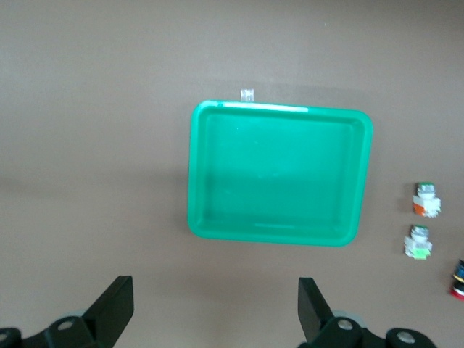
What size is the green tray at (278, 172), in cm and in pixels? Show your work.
True span ~ 33.4 cm
Edges: (189, 167), (364, 179)
Apparent span = sqrt((364 - 189)**2 + (179 - 167)**2) = 175 px
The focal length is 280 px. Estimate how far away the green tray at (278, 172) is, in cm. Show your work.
Distance from the camera = focal length * true span / apparent span = 280 * 33.4 / 175 = 53.4 cm
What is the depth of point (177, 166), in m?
0.56
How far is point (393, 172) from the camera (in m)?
0.56
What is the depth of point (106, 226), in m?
0.58
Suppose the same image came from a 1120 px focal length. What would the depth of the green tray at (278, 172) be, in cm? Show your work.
Distance from the camera = focal length * true span / apparent span = 1120 * 33.4 / 175 = 213.8 cm
